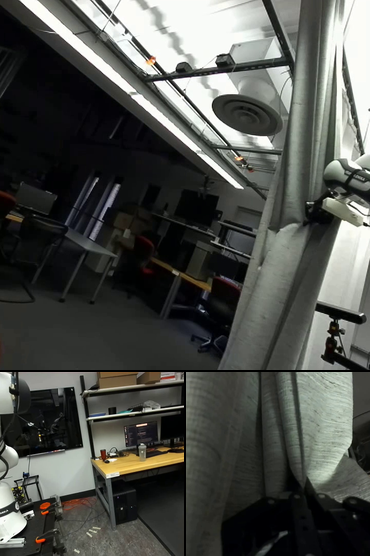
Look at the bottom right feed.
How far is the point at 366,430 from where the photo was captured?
3857 mm

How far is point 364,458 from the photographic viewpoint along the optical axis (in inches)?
141.58

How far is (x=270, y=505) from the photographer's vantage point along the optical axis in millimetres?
115

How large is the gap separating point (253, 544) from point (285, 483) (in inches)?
2.14

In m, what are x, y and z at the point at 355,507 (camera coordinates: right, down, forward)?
(0.047, 0.027, 0.118)

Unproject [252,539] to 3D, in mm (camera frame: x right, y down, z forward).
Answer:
(-14, 42, 104)

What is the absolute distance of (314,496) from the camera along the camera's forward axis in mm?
132

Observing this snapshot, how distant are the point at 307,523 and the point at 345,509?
0.092 ft

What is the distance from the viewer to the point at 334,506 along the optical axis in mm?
118

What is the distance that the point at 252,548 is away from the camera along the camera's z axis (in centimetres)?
10.3

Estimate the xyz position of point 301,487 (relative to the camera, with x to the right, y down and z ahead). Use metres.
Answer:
(0.018, 0.018, 0.143)

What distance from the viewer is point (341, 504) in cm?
12.4

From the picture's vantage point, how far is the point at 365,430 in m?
3.856

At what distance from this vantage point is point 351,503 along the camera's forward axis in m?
0.122
